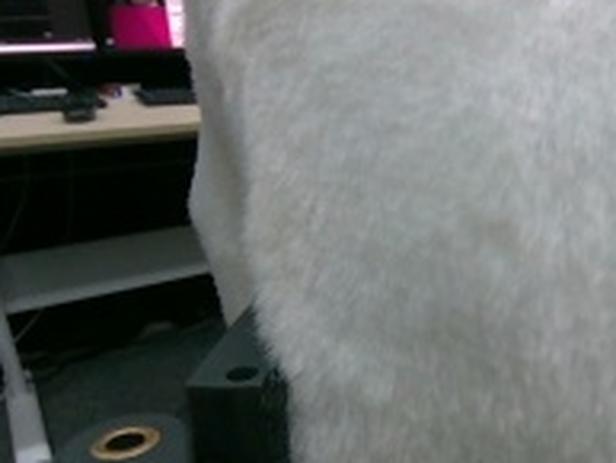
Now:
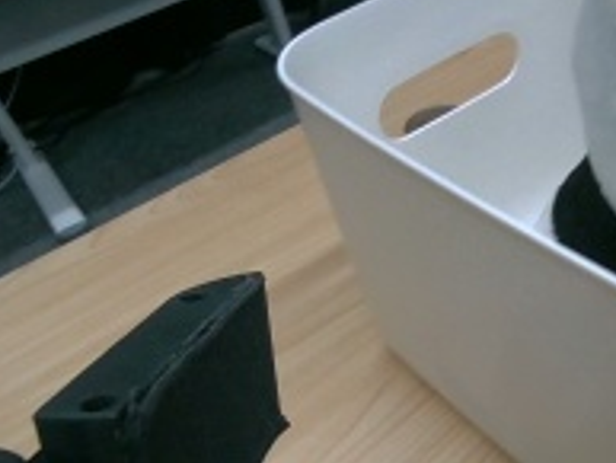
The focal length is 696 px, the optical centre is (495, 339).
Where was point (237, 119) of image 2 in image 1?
hidden
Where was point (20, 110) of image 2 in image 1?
[27, 343]
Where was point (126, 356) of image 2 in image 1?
on the gripper
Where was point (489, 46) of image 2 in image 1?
hidden
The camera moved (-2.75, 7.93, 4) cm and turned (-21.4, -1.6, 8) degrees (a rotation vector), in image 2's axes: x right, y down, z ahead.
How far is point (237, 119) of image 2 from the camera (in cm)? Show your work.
Same point in image 1: hidden, so can't triangulate
Depth by eye ~ 177.8 cm
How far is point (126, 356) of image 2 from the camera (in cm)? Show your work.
Same point in image 1: it moves with the camera, so can't triangulate
Depth by eye ~ 7.5 cm
